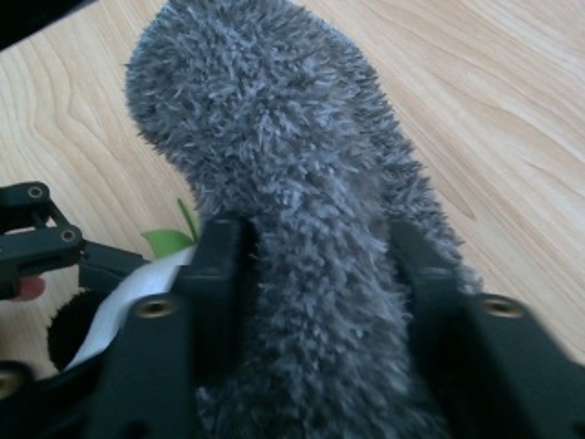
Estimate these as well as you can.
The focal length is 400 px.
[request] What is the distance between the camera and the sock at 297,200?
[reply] 7.9 centimeters
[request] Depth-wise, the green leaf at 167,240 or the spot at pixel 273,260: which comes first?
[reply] the spot at pixel 273,260
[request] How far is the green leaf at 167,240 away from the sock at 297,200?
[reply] 16.6 centimeters
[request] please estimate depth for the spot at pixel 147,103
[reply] 9.8 centimeters
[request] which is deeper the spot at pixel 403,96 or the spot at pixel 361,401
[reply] the spot at pixel 403,96
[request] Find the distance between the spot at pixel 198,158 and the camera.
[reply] 9.6 centimeters
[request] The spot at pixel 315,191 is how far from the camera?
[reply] 7.9 centimeters
